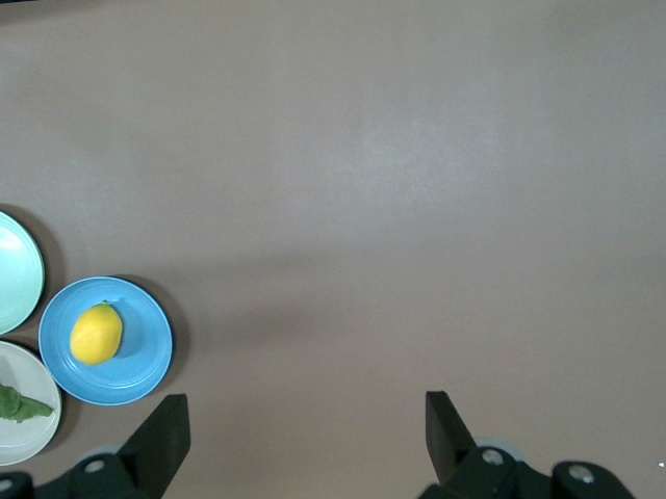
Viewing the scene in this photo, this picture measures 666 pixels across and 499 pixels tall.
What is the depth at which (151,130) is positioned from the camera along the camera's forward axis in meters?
0.584

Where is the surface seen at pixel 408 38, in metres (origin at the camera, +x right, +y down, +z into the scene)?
(0.104, -0.302, 0.569)

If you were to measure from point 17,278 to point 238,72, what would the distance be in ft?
1.471

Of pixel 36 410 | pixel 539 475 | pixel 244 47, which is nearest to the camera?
pixel 539 475

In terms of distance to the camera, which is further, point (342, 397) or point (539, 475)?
point (342, 397)

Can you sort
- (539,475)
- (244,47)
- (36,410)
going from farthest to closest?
(36,410)
(244,47)
(539,475)

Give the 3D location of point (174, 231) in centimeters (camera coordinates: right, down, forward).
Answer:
(-24.1, -3.0, 60.0)

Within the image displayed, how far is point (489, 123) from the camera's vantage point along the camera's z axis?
58.1cm

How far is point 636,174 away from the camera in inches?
23.13

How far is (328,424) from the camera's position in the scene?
0.632m

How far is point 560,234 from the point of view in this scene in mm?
598

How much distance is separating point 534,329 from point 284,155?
18.09 inches

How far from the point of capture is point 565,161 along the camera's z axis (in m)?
0.586

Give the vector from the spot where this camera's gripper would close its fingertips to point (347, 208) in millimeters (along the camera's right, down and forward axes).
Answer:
(28, -123, 431)

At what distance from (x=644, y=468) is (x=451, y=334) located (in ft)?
1.263

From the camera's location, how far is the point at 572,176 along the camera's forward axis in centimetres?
58.8

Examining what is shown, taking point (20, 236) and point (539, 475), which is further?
point (20, 236)

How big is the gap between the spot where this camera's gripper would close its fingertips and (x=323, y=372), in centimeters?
47.6

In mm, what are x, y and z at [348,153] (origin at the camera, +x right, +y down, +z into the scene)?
(18, -143, 587)

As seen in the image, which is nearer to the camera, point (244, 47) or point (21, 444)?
point (244, 47)

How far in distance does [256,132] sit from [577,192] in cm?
48.0

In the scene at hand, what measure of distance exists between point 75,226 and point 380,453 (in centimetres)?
58.7

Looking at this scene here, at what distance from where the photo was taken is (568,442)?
0.633m

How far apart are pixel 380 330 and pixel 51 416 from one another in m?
0.528

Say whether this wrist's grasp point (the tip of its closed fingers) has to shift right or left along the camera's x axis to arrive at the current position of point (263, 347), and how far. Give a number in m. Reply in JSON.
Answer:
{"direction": "left", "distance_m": 0.099}

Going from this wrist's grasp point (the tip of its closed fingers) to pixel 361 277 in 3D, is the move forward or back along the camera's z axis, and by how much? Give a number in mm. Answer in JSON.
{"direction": "forward", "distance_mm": 442}

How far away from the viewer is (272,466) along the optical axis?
0.640 meters
